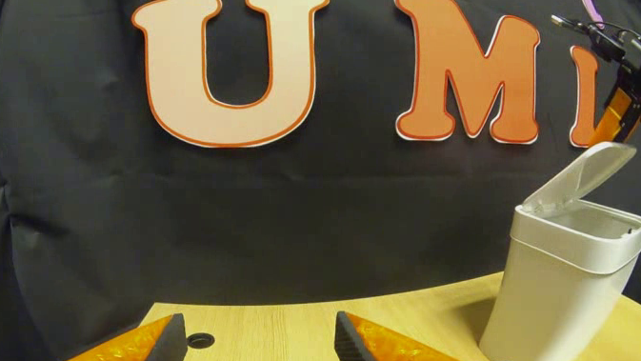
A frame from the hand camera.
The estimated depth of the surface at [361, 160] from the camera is 0.51 metres.
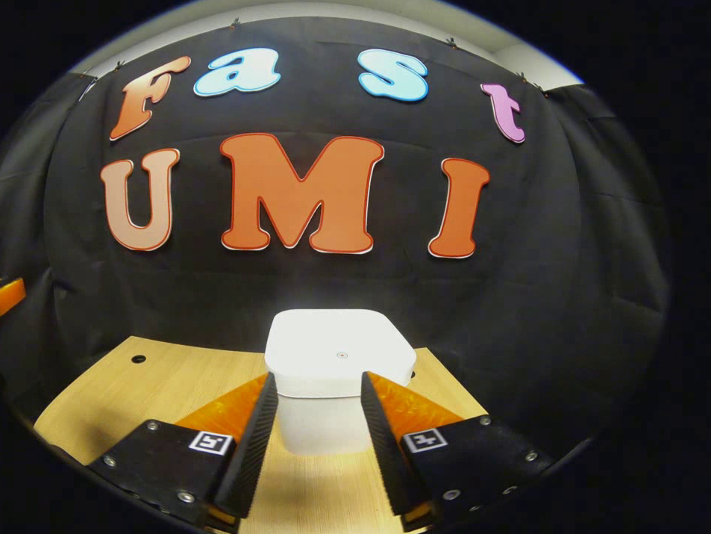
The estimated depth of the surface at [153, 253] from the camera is 0.45 metres.
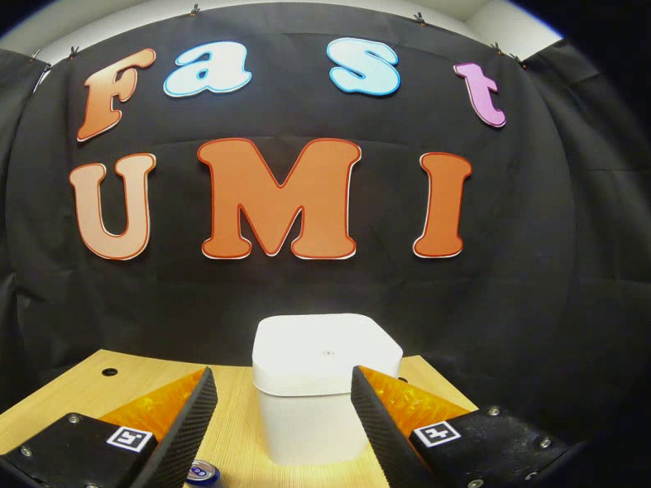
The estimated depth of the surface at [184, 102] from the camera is 0.48 metres.
